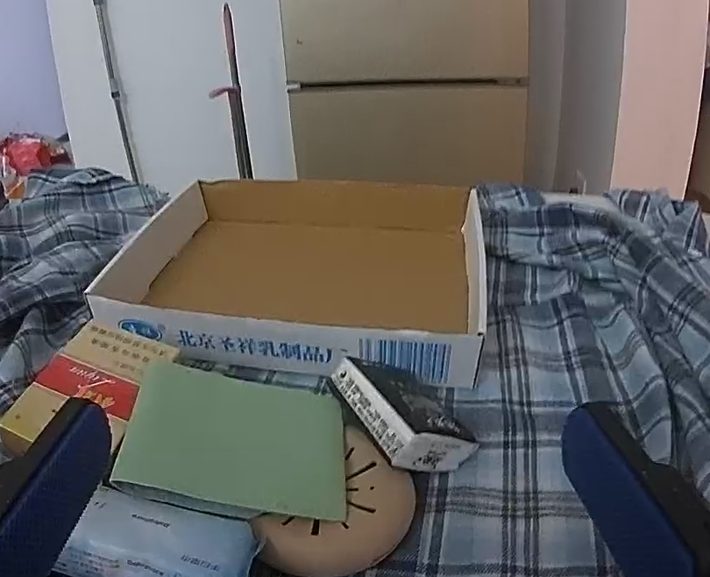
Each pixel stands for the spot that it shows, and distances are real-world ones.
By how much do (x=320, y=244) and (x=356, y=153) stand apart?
785 mm

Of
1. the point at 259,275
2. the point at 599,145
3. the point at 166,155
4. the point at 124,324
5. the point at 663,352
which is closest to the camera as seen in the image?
the point at 663,352

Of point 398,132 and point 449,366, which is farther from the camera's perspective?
point 398,132

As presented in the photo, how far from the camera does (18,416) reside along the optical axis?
0.201 meters

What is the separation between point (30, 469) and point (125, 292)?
0.297 m

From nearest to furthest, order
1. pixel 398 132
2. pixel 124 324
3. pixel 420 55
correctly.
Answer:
pixel 124 324, pixel 420 55, pixel 398 132

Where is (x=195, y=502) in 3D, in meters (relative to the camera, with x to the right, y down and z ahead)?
(-0.063, 0.087, 0.198)

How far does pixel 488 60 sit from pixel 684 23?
1.744 ft

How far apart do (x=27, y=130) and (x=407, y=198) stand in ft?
11.381

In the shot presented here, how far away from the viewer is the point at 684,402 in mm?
245

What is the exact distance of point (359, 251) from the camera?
42.3cm

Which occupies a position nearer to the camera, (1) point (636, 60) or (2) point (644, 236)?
(2) point (644, 236)

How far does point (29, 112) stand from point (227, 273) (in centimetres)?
344.4

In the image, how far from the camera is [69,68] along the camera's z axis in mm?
1576

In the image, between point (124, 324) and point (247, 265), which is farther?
point (247, 265)

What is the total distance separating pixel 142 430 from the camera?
0.214 metres

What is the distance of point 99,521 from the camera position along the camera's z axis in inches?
6.66

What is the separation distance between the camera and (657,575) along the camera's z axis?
6.8 centimetres

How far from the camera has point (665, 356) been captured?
0.280 meters

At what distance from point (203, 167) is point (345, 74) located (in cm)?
84.6

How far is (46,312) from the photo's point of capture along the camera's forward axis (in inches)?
13.61

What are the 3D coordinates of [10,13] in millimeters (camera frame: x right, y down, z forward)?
(-2181, -1710, 2574)

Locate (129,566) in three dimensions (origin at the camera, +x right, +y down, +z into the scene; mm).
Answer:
(-77, 98, 158)
